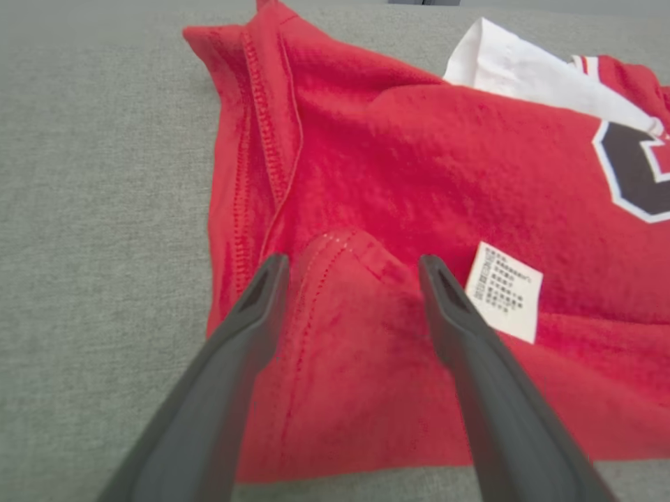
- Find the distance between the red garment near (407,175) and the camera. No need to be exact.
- 5 inches
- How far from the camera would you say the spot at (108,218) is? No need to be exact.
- 6 inches
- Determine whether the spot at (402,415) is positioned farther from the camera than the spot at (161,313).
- No
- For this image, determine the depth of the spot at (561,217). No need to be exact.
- 4 inches
